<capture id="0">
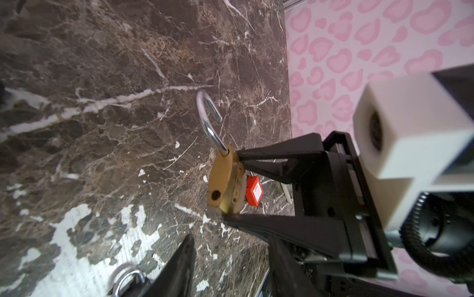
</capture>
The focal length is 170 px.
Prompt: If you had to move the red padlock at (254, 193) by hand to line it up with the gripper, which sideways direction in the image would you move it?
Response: left

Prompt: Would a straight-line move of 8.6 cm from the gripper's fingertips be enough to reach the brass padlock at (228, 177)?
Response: yes

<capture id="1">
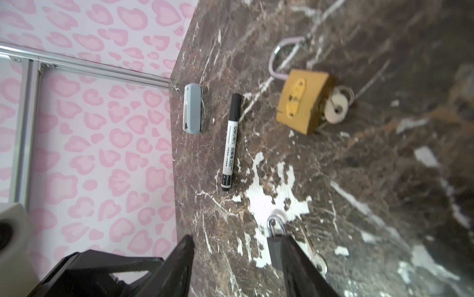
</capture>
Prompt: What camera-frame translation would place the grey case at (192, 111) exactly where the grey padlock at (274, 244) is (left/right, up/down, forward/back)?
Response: right: 13.9 cm, down: 17.4 cm, back: 19.3 cm

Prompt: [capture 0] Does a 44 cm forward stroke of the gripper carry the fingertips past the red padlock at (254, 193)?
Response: yes

